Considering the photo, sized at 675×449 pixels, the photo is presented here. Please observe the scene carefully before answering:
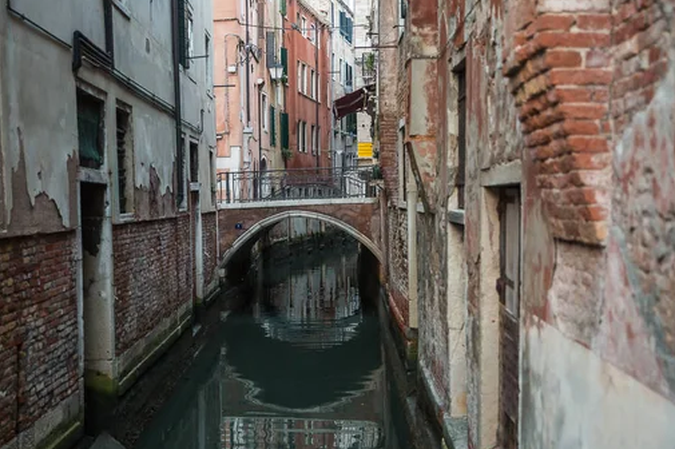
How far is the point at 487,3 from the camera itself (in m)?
4.24

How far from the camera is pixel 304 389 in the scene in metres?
9.54

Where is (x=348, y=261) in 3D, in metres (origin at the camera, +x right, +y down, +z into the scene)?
(0.42, 1.46, 26.87)

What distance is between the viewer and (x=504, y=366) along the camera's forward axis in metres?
4.46

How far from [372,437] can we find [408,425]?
0.44 meters

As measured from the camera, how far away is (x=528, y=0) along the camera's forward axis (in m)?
2.50

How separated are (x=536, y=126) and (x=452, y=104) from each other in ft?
11.2

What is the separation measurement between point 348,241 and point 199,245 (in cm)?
2064

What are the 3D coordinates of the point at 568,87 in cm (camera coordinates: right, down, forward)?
(82, -49, 243)

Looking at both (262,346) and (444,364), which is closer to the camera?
(444,364)

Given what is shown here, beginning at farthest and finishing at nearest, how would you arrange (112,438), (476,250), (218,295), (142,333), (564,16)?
(218,295) > (142,333) > (112,438) > (476,250) > (564,16)

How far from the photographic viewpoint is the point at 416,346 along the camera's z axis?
381 inches

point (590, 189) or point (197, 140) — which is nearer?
point (590, 189)

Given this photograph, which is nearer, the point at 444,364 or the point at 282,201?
the point at 444,364

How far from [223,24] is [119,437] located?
605 inches

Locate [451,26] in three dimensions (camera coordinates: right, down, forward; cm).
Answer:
(99, -174, 590)

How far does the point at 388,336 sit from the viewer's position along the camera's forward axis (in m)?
12.5

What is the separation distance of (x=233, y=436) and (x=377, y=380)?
9.48 feet

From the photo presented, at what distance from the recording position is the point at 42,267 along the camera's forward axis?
5.61 metres

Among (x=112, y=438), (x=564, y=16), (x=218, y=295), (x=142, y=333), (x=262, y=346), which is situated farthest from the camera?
(x=218, y=295)

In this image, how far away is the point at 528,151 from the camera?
307 cm

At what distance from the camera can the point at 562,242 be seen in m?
2.85

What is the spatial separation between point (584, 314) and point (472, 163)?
245 cm
